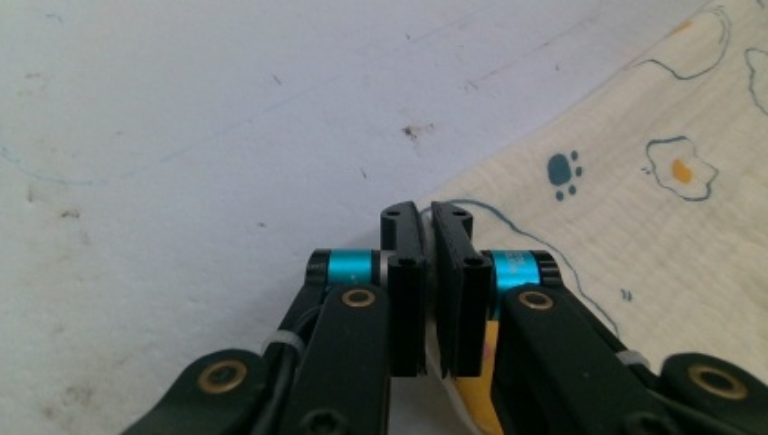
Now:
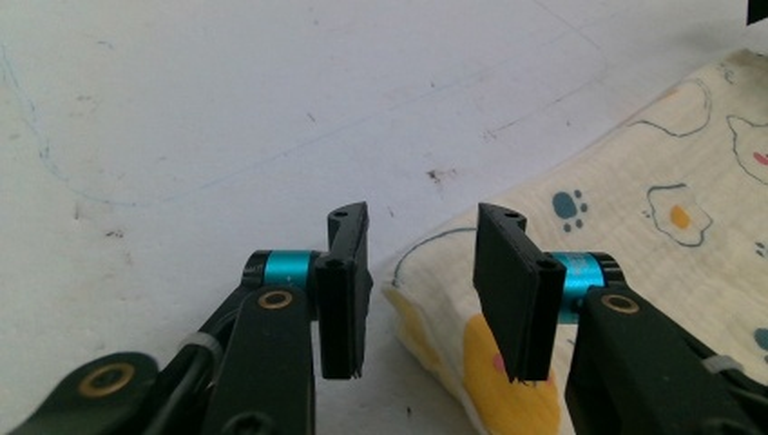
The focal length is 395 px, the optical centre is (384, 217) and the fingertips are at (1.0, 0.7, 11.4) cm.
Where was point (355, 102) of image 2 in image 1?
[324, 60]
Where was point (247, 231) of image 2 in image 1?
[210, 202]
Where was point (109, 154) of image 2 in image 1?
[62, 133]
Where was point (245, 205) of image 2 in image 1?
[208, 176]
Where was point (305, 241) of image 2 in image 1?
[272, 210]
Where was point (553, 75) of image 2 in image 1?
[542, 18]
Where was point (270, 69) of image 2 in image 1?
[232, 32]
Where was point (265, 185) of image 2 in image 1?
[229, 154]
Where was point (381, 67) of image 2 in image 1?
[351, 22]
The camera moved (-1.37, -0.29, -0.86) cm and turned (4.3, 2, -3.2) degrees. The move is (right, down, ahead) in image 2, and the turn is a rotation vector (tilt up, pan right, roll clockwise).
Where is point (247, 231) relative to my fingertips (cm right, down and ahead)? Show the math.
In image 1: (210, 202)
Lens distortion: small
Corrected for the turn = (210, 202) rotated by (-4.3, -2, 3.2) degrees = (194, 221)
Disparity in x = 194 − 247 = -53 px
Pixels from centre = 194 − 384 = -190 px
Depth = (focal length × move right − pixels from centre × move ahead) ÷ disparity = (395 × (-1.37) − (-190) × (-0.86)) ÷ (-53) = (-541.15 − 163.4) ÷ (-53) = -704.55 ÷ (-53) = 13.3 cm
Right of the camera = (x − centre x) × depth ÷ focal length = (247 − 384) × 13.3 ÷ 395 = -4.6 cm
Down from the camera = (y − centre y) × depth ÷ focal length = (231 − 217) × 13.3 ÷ 395 = 0.5 cm
From the fingertips = (right, down, depth) − fingertips = (-4.6, 0.5, 13.3) − (1.0, 0.7, 11.4) = (-5.6, -0.2, 1.9) cm
Would the fingertips close on that exact spot? no
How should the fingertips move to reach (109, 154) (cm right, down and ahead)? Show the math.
In image 1: (62, 133)
Lens distortion: small
Corrected for the turn = (62, 133) rotated by (-4.3, -2, 3.2) degrees = (48, 143)
Disparity in x = 48 − 109 = -61 px
Pixels from centre = 48 − 384 = -336 px
Depth = (focal length × move right − pixels from centre × move ahead) ÷ disparity = (395 × (-1.37) − (-336) × (-0.86)) ÷ (-61) = (-541.15 − 288.96) ÷ (-61) = -830.11 ÷ (-61) = 13.6 cm
Right of the camera = (x − centre x) × depth ÷ focal length = (109 − 384) × 13.6 ÷ 395 = -9.5 cm
Down from the camera = (y − centre y) × depth ÷ focal length = (154 − 217) × 13.6 ÷ 395 = -2.2 cm
From the fingertips = (right, down, depth) − fingertips = (-9.5, -2.2, 13.6) − (1.0, 0.7, 11.4) = (-10.5, -2.9, 2.2) cm
Would the fingertips close on that exact spot? no
